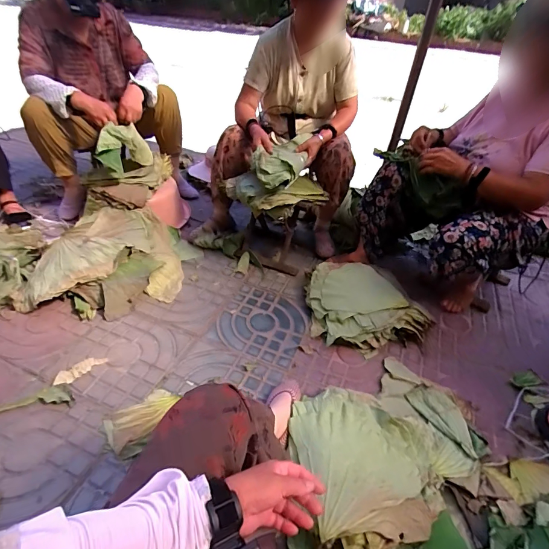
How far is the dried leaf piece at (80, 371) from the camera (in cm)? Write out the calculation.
Edges: (52, 385), (107, 358)
Actual span ≈ 16.6 cm
Apparent span = sqrt((107 - 52)^2 + (385 - 358)^2) = 61 px
Focal length ≈ 360 px
Distance = focal length * actual span / apparent span = 360 * 16.6 / 61 = 98.0 cm
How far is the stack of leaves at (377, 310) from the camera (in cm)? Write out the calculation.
Edges: (305, 287), (433, 323)
Actual span ≈ 45.3 cm
Apparent span = sqrt((433 - 305)^2 + (323 - 287)^2) = 133 px
Distance = focal length * actual span / apparent span = 360 * 45.3 / 133 = 122.6 cm
